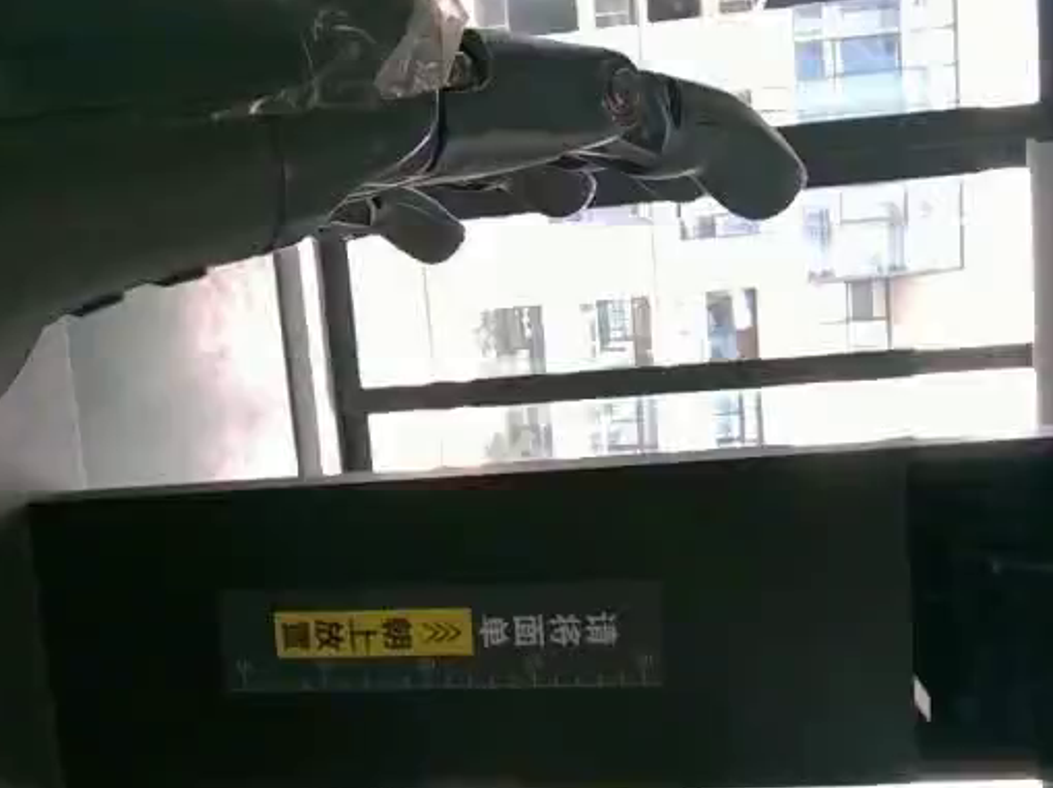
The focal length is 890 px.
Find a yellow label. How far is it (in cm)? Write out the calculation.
Position in the image: (317, 635)
Opposite edges: (276, 635), (472, 632)
Span in the image = √((472 − 276)² + (635 − 632)²) = 196 px
Real span ≈ 9.0 cm
Depth = focal length × real span ÷ span in the image = 890 × 9.0 ÷ 196 = 40.9 cm
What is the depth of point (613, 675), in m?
0.381
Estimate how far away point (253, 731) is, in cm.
40.5
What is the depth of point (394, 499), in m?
0.388
